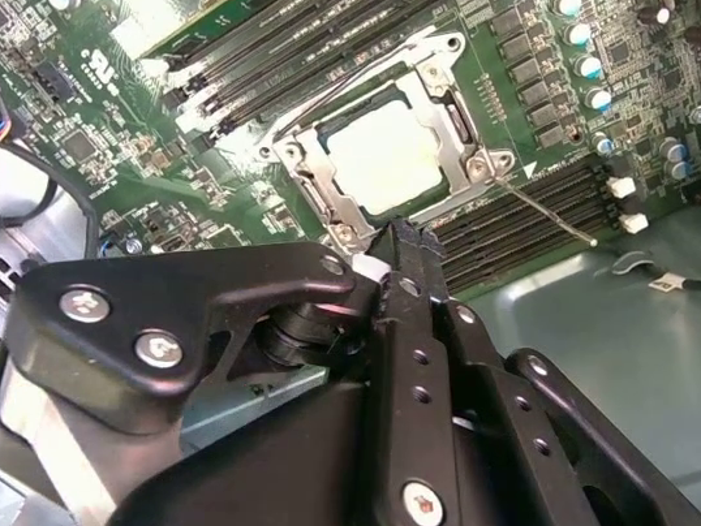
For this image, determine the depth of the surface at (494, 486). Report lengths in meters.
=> 0.078
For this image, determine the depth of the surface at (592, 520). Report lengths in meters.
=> 0.070
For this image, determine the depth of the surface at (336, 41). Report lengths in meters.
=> 0.212
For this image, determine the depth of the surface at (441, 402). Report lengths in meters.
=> 0.082
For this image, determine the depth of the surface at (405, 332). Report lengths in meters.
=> 0.097
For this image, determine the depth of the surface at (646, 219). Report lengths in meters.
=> 0.244
